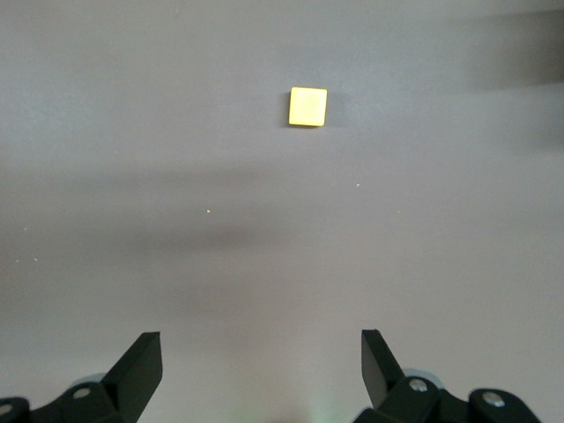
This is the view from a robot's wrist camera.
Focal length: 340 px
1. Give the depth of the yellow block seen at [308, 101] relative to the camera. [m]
0.477m
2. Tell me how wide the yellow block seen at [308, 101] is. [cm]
4.9cm
